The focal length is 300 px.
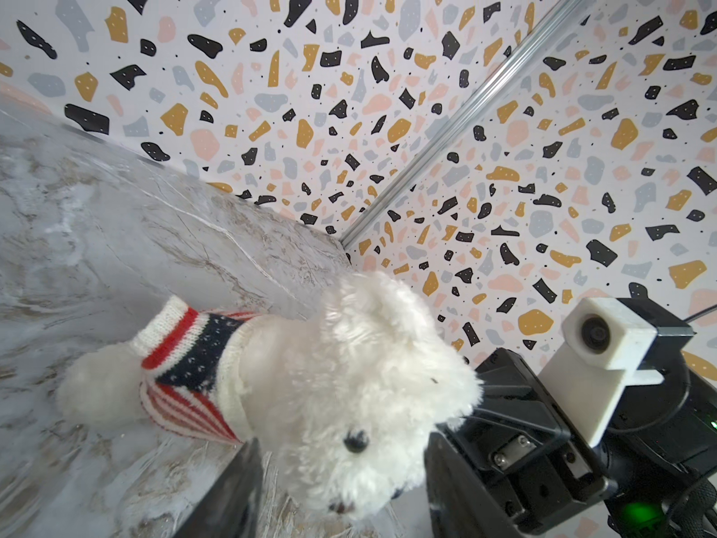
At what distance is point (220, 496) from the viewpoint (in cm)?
6.6

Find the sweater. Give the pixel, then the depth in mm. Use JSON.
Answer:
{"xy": [193, 368], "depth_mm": 169}

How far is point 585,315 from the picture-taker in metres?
0.19

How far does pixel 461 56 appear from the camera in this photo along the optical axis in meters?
0.72

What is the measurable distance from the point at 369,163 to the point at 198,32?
45.6cm

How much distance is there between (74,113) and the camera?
1.543 feet

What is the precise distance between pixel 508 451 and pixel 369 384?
13.2 centimetres

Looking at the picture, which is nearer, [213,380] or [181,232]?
[213,380]

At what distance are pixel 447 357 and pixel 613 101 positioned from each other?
85.7 cm

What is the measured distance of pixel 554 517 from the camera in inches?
7.19

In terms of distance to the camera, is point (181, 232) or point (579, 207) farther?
point (579, 207)

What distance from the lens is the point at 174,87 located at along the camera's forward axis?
51.2 cm

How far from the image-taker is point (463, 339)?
77.0cm

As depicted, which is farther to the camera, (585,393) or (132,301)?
(132,301)

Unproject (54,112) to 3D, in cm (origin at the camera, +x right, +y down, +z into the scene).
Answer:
(-47.1, -22.6, 45.4)

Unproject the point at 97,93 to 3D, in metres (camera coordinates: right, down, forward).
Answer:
(-0.414, -0.258, 0.469)

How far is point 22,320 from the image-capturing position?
0.878 ft

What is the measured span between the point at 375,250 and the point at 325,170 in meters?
0.28
